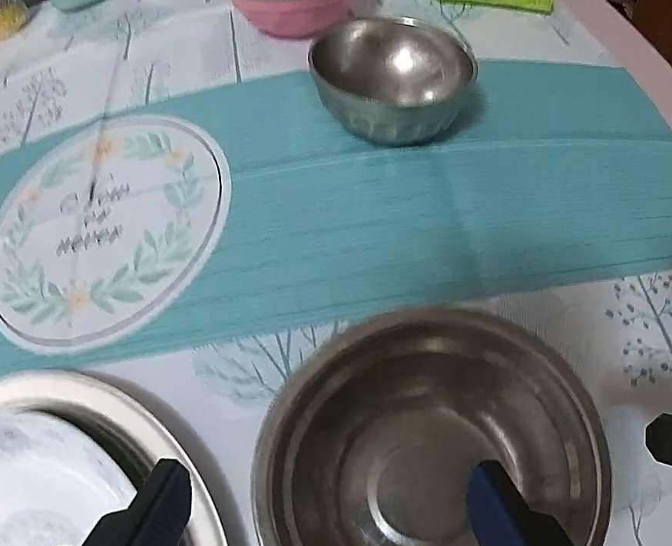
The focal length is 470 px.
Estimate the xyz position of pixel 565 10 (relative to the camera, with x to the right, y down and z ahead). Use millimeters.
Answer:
(268, -323, 450)

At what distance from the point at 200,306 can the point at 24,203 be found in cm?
19.5

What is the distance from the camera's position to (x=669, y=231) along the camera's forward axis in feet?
0.943

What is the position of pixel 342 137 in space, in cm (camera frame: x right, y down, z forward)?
(0.5, -9.8, 32.8)

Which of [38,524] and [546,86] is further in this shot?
[546,86]

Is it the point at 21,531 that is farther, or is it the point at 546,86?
the point at 546,86

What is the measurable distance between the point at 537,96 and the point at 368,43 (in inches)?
6.02

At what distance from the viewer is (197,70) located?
38.3 centimetres

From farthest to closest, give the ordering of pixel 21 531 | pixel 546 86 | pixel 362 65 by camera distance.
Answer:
pixel 546 86
pixel 362 65
pixel 21 531

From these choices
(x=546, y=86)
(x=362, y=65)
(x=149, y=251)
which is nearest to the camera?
(x=149, y=251)

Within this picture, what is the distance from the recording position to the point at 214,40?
1.338 feet

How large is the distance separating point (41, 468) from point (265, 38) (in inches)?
15.38

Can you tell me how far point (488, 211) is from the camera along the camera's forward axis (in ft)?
0.962

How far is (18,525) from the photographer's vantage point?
0.184 meters

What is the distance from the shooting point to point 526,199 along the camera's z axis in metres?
0.299

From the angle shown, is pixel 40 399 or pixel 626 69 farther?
pixel 626 69

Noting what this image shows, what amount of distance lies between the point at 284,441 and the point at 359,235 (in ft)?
0.469

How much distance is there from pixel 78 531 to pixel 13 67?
0.533 metres

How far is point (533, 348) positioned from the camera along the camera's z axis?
19.3 cm

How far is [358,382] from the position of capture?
20.4 cm

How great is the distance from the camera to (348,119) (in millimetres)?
292

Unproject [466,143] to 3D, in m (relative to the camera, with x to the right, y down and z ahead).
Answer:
(0.093, -0.095, 0.324)

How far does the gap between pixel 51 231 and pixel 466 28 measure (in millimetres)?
408
